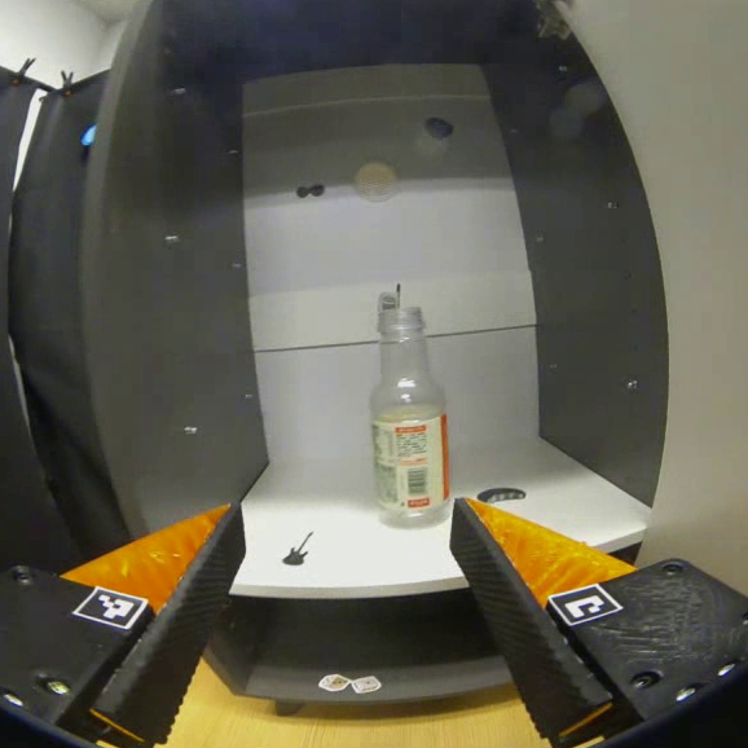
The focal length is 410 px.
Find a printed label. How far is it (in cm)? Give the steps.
Position in the image: (408, 443)
Opposite edges: (374, 466), (448, 460)
Span in the image = √((448 − 374)² + (466 − 460)²) = 74 px
Real span ≈ 5.9 cm
Depth = focal length × real span / span in the image = 410 × 5.9 / 74 = 32.7 cm
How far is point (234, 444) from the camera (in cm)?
39.8
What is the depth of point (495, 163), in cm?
49.6
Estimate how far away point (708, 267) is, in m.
0.183
